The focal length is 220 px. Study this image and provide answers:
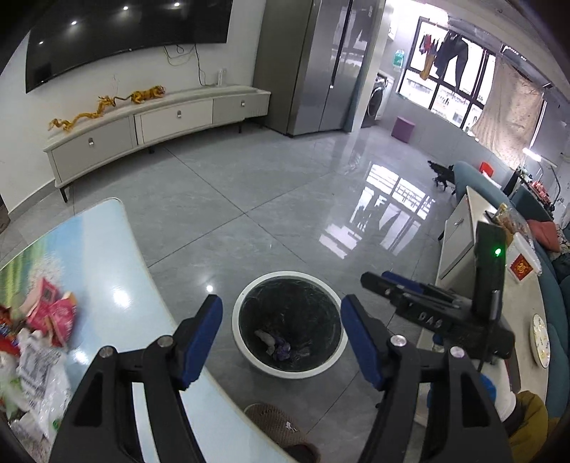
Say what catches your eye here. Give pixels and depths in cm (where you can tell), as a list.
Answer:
- plate (539, 338)
- side counter (478, 208)
- glossy table (118, 270): 22.3 cm
- TV cabinet (160, 120): 113.5 cm
- brown slipper (281, 427): 40.6 cm
- black liner (289, 360): 54.1 cm

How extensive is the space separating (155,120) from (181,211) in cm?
74.8

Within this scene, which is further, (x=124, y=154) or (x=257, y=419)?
(x=124, y=154)

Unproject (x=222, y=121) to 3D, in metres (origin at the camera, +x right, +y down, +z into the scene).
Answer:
(-0.475, -0.938, 1.516)

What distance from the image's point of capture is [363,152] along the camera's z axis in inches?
75.92

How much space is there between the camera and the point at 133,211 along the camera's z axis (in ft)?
3.02

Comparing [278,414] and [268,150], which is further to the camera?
[268,150]

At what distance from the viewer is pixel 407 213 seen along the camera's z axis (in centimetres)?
130.9

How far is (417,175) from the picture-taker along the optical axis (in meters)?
1.90

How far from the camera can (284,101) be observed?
5.317 feet

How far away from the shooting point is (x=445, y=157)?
259.9 cm

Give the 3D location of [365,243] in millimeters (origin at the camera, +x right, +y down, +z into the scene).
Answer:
(411, 17, 1026)

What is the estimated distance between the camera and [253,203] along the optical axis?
3.567ft

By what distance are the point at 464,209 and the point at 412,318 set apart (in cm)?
108.7

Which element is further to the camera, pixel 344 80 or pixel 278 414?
pixel 344 80

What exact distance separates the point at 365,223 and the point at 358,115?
1829 mm

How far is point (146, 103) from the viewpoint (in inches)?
40.07

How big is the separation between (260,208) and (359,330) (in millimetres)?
1013
